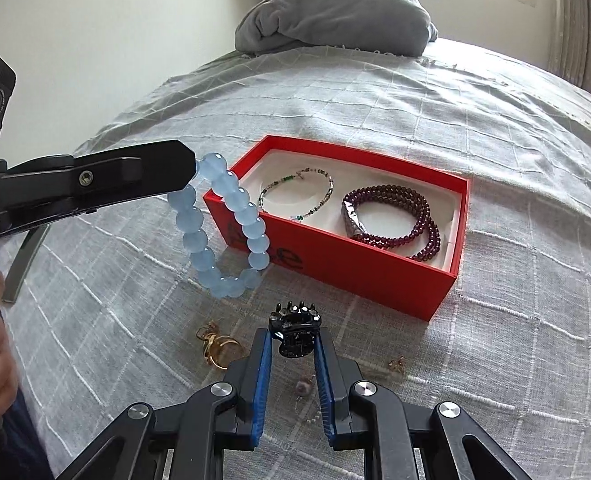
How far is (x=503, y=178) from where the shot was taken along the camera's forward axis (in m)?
0.224

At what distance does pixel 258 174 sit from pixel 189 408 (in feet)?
0.645

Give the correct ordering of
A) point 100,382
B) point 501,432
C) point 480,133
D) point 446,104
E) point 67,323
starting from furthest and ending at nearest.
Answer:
point 446,104
point 480,133
point 67,323
point 100,382
point 501,432

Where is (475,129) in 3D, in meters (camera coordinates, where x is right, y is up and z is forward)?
(0.252, 0.164, 0.311)

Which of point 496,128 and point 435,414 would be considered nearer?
point 435,414

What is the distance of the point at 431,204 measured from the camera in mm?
181

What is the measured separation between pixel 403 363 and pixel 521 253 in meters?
0.148

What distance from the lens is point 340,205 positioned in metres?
0.195

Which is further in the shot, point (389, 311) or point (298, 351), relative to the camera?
point (389, 311)

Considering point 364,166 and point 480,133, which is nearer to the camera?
point 364,166

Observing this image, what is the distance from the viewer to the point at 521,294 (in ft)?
0.525

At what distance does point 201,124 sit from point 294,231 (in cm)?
37.0

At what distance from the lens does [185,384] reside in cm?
16.4

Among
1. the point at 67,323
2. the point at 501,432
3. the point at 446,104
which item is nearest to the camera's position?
the point at 501,432

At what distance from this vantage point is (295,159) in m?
0.235

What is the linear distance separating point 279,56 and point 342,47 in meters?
0.177

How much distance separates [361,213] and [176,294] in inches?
6.34

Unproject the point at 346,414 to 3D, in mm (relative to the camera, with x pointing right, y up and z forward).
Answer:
(15, -50, 68)

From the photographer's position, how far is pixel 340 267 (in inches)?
6.87

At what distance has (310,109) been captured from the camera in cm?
39.2

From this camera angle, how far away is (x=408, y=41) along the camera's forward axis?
57.1cm

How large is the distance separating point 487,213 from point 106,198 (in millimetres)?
278

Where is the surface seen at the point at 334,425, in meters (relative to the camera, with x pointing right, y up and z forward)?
(0.011, -0.051, 0.064)
